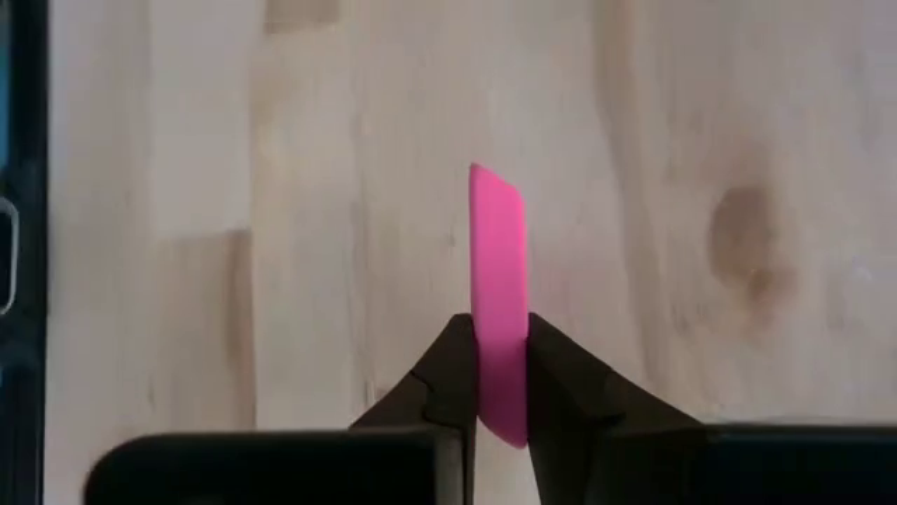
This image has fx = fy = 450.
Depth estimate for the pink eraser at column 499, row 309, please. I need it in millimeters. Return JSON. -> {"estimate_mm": 91}
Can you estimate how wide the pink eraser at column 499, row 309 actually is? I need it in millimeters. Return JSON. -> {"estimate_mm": 11}
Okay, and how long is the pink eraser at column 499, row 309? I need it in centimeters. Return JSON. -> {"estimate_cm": 5.3}
